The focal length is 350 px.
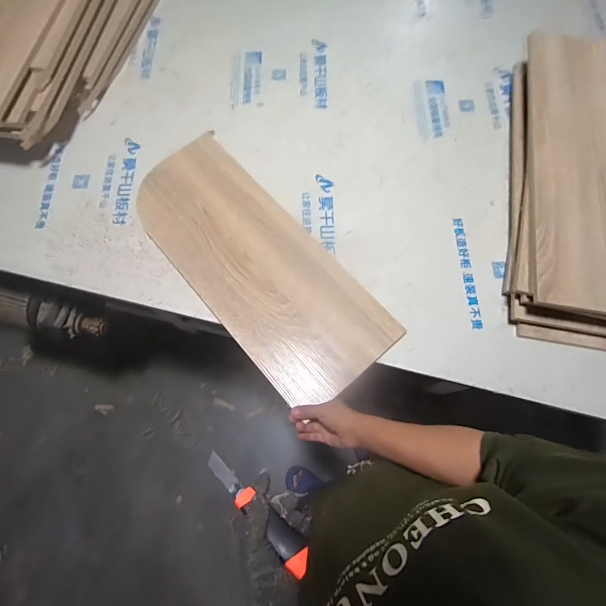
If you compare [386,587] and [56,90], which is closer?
[386,587]

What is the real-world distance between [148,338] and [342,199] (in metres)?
1.128

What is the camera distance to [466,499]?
0.961ft

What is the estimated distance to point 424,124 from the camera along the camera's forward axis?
77.8 centimetres

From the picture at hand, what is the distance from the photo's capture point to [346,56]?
0.843 m

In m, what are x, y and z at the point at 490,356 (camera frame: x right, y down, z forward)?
(0.328, 0.094, 0.618)

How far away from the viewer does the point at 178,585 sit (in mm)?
1307

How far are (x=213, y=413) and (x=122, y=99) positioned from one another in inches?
43.72

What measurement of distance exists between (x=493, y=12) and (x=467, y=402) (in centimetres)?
115.8

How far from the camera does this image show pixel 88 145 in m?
0.795

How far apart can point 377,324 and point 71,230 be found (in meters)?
0.642

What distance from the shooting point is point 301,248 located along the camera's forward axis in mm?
675

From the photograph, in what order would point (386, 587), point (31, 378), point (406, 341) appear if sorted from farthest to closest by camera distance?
point (31, 378) > point (406, 341) > point (386, 587)

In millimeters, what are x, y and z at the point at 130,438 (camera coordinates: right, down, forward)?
(-677, 533, 1386)

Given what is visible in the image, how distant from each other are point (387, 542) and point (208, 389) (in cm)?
127.3

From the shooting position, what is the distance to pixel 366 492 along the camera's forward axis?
0.476 metres

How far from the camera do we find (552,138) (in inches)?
25.22

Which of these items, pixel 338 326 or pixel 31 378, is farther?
pixel 31 378

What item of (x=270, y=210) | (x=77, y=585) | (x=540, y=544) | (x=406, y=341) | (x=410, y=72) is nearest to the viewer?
(x=540, y=544)

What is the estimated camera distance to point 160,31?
3.010 ft

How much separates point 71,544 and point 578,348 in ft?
5.346

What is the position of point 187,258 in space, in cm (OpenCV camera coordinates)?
(-22.0, -8.5, 67.2)

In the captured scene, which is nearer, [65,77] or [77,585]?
[65,77]
